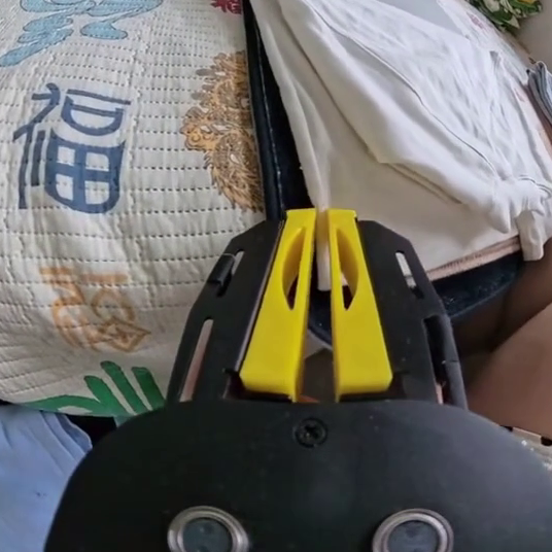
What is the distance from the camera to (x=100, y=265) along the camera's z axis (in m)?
0.175

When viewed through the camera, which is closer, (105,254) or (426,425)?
(426,425)

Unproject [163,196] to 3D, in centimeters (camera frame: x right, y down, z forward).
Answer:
(-7.9, -5.1, 18.8)

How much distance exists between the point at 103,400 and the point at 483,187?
1.381ft

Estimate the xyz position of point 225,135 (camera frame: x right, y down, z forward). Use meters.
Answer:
(-0.043, -0.108, 0.208)

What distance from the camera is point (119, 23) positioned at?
19.5 cm

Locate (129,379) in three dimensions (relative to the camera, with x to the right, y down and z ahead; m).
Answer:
(-0.142, 0.105, 0.262)

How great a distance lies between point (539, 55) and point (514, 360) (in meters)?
1.899

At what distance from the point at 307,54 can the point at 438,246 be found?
0.228 metres

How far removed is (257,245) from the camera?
0.338ft

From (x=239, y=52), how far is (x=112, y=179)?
18.5cm

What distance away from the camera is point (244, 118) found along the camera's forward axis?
8.57 inches

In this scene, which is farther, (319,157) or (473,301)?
(473,301)

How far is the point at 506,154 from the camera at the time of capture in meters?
0.327

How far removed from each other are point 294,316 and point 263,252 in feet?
0.094

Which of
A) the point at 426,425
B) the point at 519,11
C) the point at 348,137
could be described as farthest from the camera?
the point at 519,11

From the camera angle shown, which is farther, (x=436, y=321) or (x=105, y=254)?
(x=105, y=254)

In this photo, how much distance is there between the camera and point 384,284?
85mm

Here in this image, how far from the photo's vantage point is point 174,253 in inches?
7.57

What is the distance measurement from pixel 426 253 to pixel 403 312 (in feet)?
0.629

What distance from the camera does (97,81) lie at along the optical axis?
6.94 inches

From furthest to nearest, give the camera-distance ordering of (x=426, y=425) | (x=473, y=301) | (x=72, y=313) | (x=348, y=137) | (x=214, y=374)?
(x=473, y=301)
(x=348, y=137)
(x=72, y=313)
(x=214, y=374)
(x=426, y=425)

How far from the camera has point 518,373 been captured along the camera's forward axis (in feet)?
1.013
